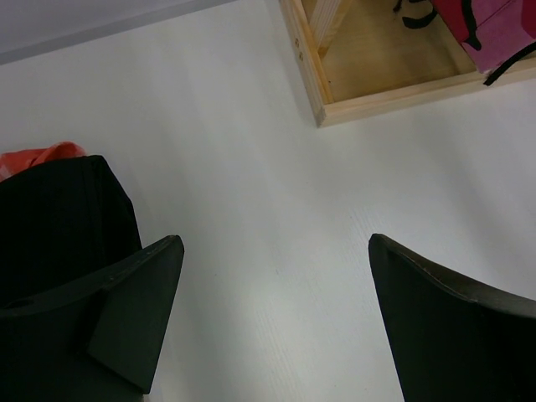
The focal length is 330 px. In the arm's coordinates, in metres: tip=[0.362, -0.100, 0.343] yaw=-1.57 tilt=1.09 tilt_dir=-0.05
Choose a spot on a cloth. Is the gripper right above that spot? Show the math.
Cloth: at (13, 162)
Going straight down, the gripper lands at: (255, 265)
Error right in the image ≈ -0.238 m
Error up in the image ≈ 0.089 m
Image right, in the arm's axes = (cos(yaw), sin(yaw)) = (cos(-1.57), sin(-1.57)) = (0.001, -1.000)
Image up, in the arm's axes = (-sin(yaw), cos(yaw)) = (1.000, 0.001)
Move = error right × image right + error up × image up = -0.238 × (0.001, -1.000) + 0.089 × (1.000, 0.001) = (0.089, 0.238) m
Target = tip + move = (0.362, -0.100) + (0.089, 0.238) = (0.451, 0.138) m
Length of the move = √(0.089² + 0.238²) = 0.254 m
Lined up (within 0.02 m)? 0.254 ≥ 0.02, so no
